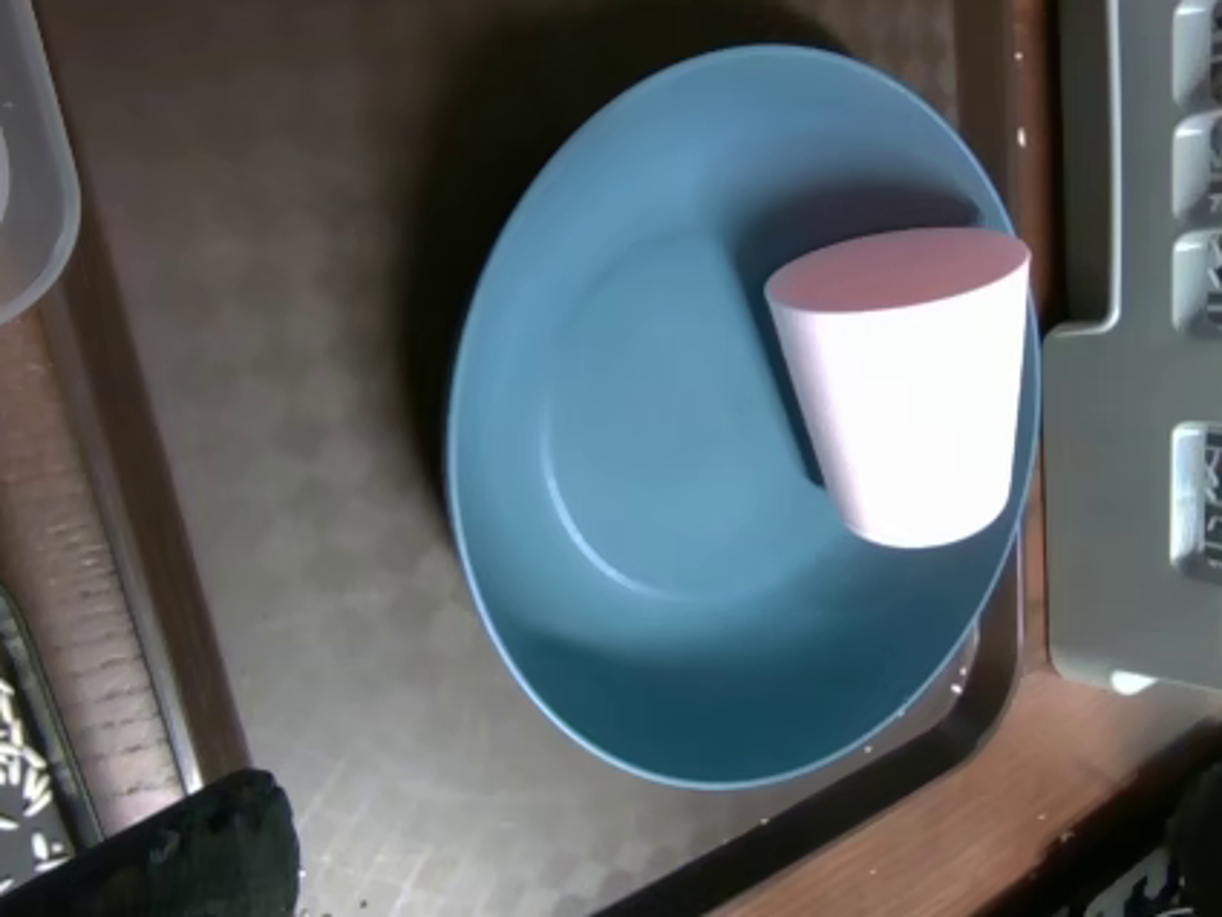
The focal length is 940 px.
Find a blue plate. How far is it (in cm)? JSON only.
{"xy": [719, 638], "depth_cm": 30.8}
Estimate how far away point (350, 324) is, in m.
0.230
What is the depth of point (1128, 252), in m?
0.352
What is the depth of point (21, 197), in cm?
11.6
